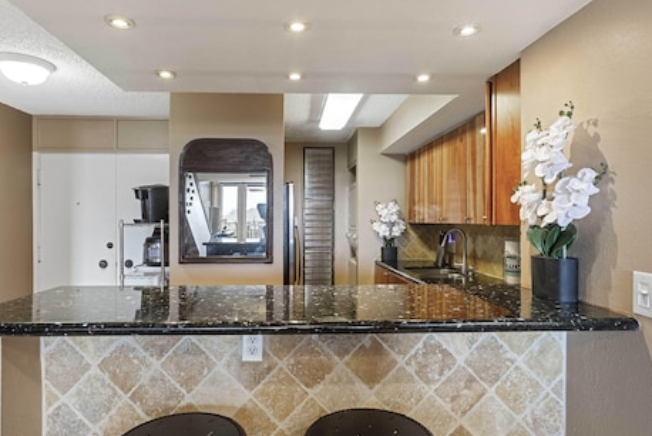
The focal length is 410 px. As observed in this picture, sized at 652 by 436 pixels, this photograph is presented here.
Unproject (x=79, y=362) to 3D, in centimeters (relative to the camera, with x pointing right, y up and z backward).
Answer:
(-85, -49, -135)

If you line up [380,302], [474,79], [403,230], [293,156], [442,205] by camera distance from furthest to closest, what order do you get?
1. [293,156]
2. [403,230]
3. [442,205]
4. [474,79]
5. [380,302]

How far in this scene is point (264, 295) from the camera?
1.55 meters

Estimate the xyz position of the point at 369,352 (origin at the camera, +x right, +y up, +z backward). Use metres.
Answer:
(0.15, -0.47, -1.44)

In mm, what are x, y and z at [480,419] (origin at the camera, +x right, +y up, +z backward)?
(546, -718, -1479)

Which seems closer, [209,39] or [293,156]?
[209,39]

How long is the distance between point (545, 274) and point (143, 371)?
57.0 inches

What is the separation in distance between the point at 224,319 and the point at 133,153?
3.57m

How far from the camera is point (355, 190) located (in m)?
5.28

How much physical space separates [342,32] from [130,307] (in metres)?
1.24

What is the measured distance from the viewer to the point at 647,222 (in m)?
1.20

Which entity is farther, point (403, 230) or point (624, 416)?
point (403, 230)

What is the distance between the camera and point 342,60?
184 cm

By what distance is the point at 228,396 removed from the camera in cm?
139

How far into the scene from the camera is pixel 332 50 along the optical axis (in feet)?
5.65

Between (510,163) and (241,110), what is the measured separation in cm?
200

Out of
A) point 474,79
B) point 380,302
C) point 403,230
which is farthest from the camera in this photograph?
point 403,230

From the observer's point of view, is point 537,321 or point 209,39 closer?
point 537,321

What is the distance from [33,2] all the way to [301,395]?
157 centimetres

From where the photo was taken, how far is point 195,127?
3.09m

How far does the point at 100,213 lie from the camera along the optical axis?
13.6 feet

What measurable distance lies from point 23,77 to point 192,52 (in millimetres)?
1677

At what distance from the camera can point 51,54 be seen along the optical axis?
8.46ft
